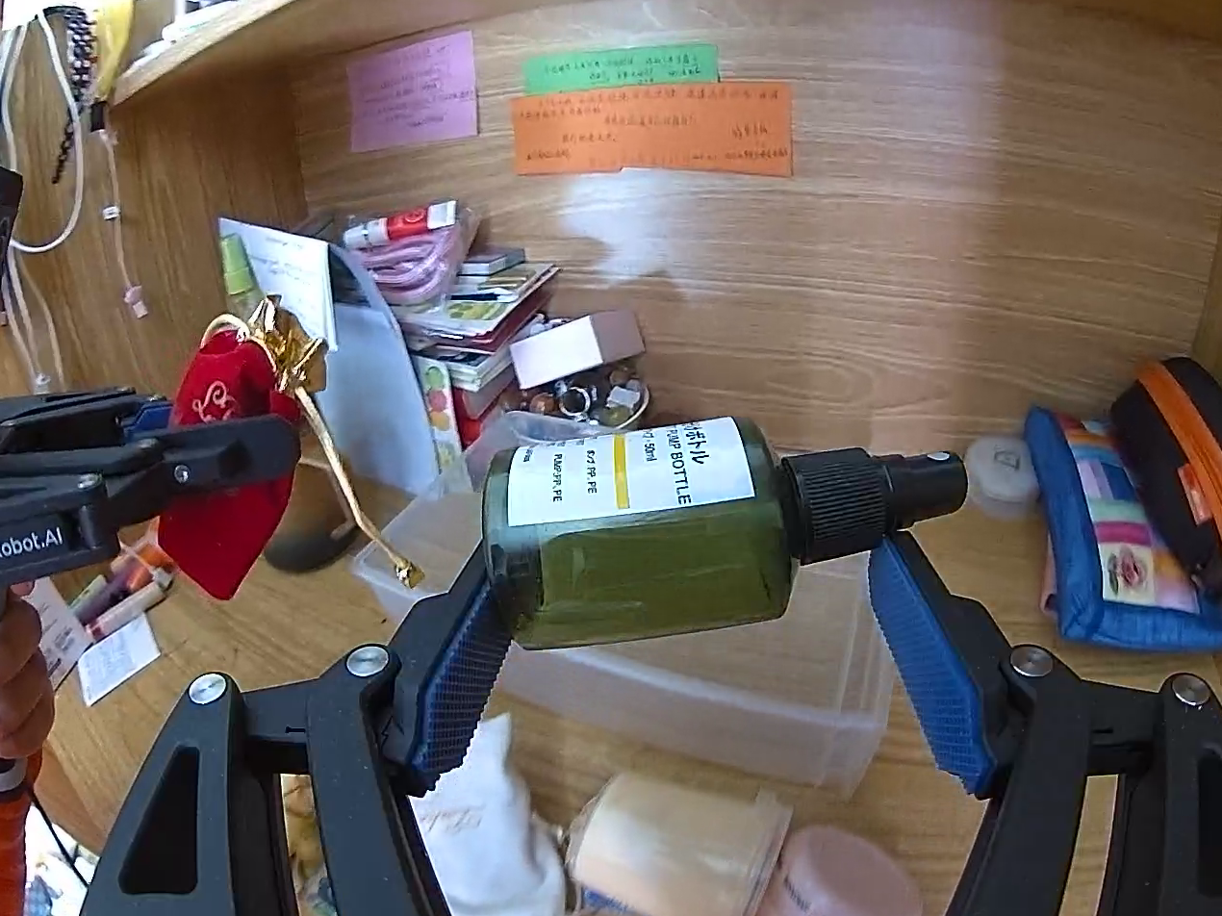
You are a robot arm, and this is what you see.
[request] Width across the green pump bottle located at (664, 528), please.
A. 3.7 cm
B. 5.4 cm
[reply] A.
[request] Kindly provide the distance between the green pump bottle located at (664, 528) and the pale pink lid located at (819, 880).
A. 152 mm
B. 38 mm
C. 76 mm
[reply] A.
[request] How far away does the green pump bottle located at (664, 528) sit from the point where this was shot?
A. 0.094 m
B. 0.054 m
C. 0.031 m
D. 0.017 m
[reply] A.
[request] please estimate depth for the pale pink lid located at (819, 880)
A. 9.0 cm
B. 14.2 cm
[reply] B.
